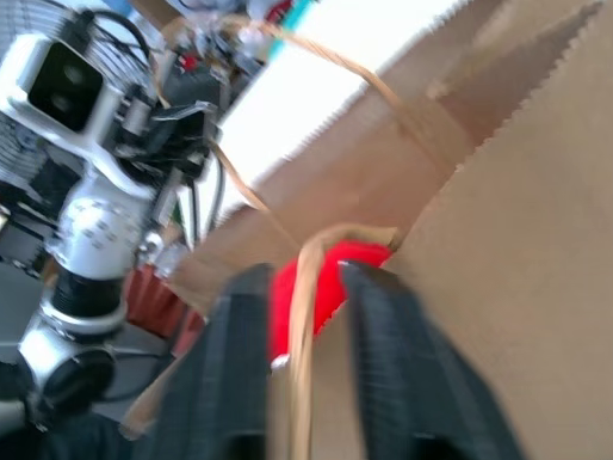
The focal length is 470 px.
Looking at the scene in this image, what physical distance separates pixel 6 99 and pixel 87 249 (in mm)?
121

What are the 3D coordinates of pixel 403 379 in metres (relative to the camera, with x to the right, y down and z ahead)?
(0.014, 0.021, 0.067)

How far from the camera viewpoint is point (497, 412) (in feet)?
0.222

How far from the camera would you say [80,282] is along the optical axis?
0.334 m

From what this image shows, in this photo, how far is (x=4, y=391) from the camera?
346 mm

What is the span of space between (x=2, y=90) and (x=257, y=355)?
24.0 cm

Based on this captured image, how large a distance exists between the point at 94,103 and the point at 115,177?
5.4 cm

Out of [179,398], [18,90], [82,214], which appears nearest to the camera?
[179,398]

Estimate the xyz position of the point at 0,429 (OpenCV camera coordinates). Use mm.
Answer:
(-234, 153, 344)

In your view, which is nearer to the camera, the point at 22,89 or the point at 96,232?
the point at 22,89

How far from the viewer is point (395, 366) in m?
0.069

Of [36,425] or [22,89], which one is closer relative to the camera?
[22,89]

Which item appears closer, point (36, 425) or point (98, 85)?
point (98, 85)

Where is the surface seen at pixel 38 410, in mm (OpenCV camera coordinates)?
(-206, 139, 348)

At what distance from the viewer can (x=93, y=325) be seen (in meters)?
0.350

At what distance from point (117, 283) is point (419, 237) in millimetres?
305

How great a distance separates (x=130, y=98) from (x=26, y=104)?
0.194 ft

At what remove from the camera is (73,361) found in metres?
0.344

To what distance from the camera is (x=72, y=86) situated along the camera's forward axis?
0.823 ft

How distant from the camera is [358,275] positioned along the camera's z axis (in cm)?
8.7

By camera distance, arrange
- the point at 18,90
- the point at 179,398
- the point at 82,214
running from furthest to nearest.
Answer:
the point at 82,214
the point at 18,90
the point at 179,398

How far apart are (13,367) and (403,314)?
1.274ft

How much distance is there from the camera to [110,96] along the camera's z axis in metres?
0.266
